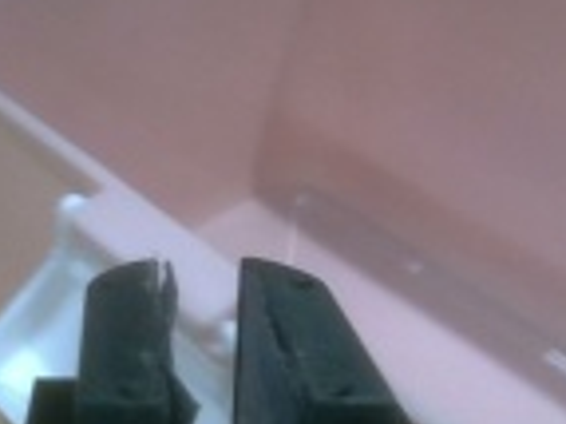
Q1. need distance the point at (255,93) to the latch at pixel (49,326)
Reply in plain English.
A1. Between the point at (255,93) and the latch at pixel (49,326), the distance is 175 millimeters.

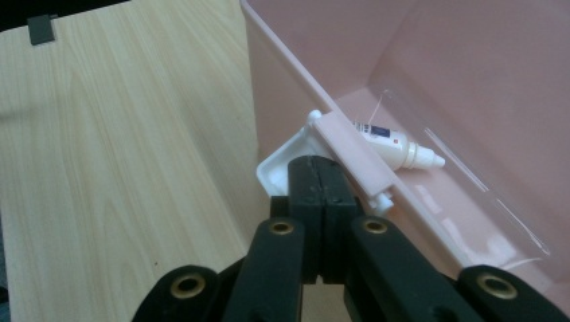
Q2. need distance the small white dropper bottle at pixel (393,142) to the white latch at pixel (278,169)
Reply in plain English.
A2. Between the small white dropper bottle at pixel (393,142) and the white latch at pixel (278,169), the distance is 146 millimeters.

